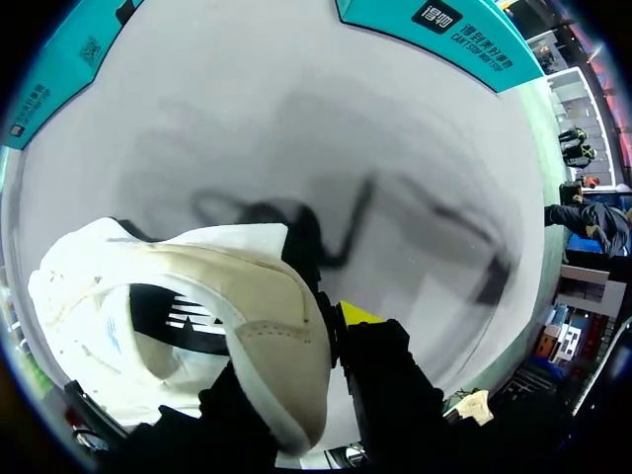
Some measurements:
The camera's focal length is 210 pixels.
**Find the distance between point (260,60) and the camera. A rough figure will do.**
15 cm

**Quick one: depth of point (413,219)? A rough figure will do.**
20 cm

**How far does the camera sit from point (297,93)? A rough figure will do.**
17 cm

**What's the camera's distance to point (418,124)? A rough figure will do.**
20 cm

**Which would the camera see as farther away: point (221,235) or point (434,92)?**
point (434,92)

